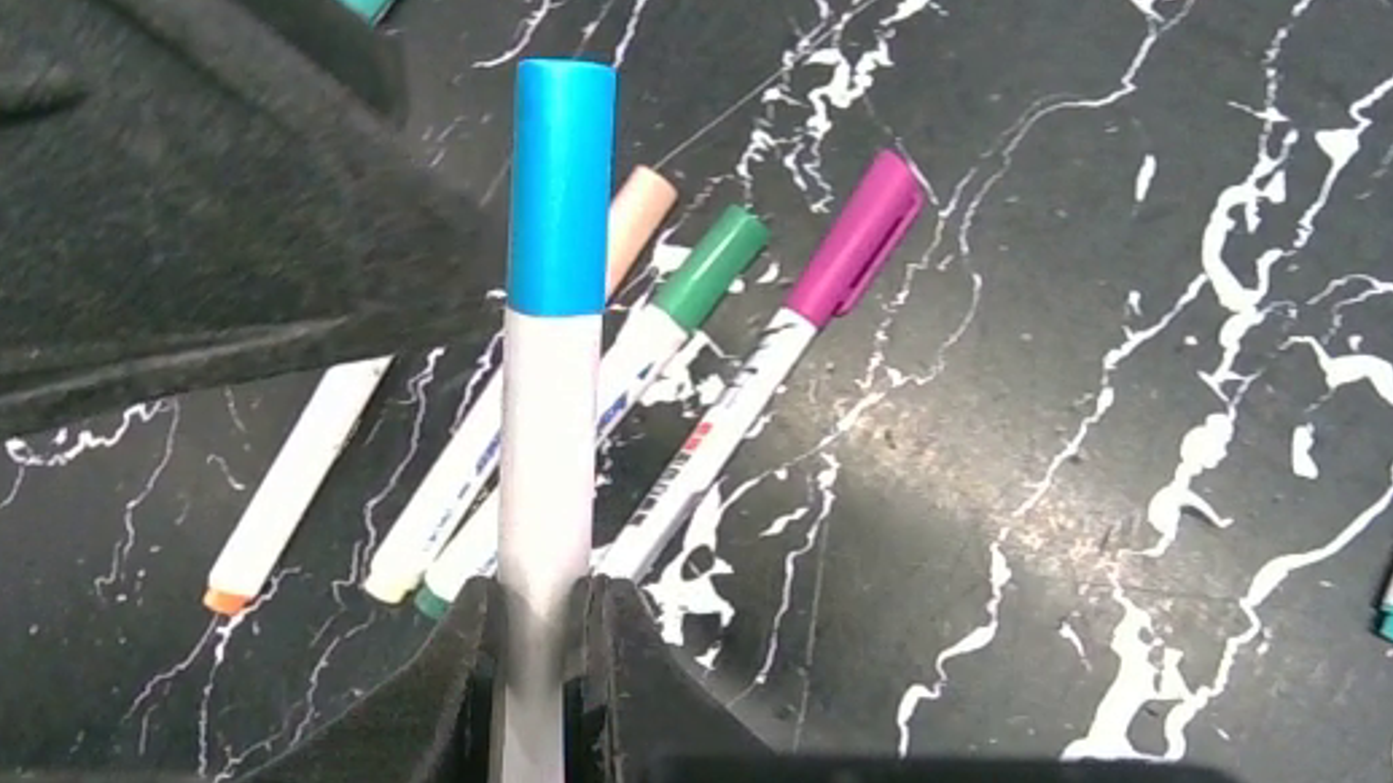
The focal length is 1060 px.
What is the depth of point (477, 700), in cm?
10.0
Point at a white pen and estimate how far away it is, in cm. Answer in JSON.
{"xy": [662, 324], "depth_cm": 24.7}
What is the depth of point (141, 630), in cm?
28.5
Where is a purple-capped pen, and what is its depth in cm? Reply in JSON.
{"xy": [883, 208], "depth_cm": 23.7}
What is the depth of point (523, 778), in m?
0.151
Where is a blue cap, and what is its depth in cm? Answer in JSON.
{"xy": [566, 100], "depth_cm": 12.4}
